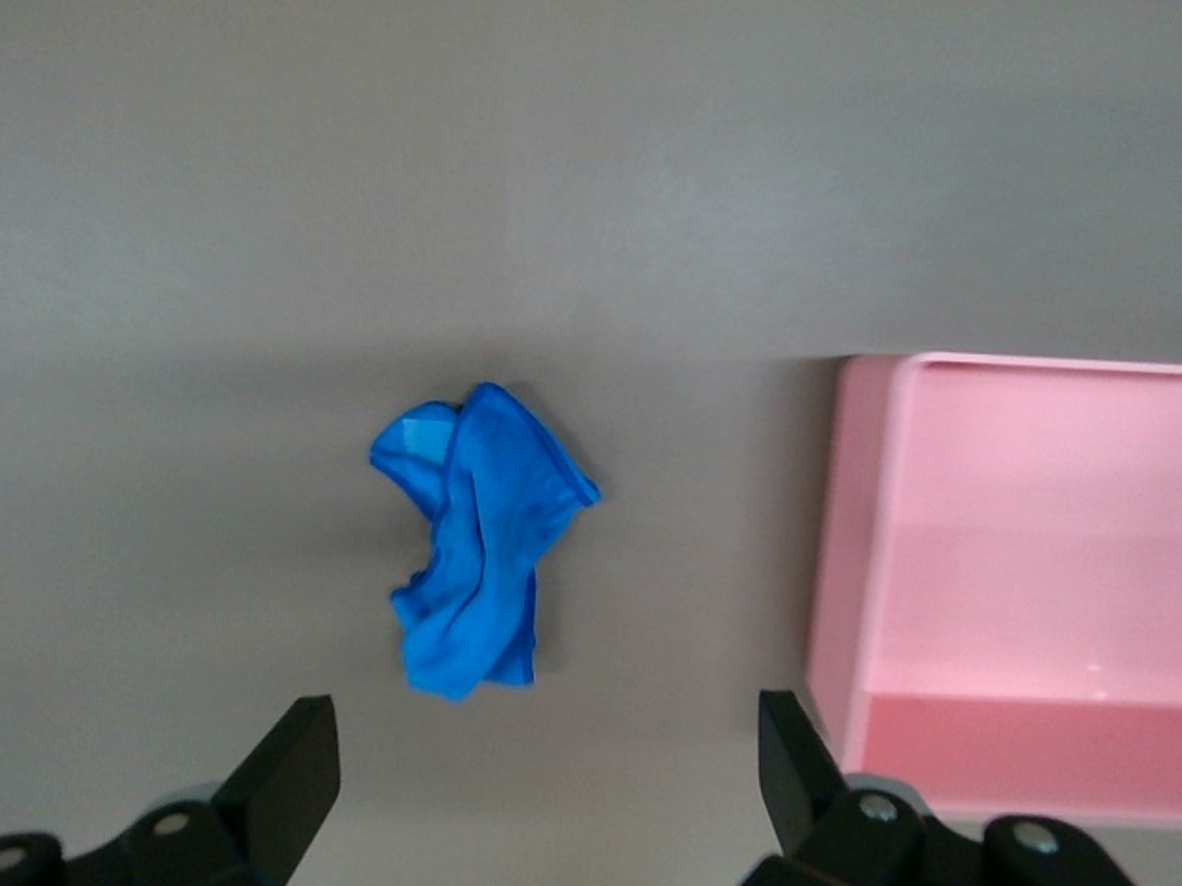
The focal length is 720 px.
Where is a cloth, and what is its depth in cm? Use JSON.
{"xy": [486, 471], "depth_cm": 40.0}
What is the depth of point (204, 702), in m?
0.456
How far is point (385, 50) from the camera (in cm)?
37.3
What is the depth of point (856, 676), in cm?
35.9
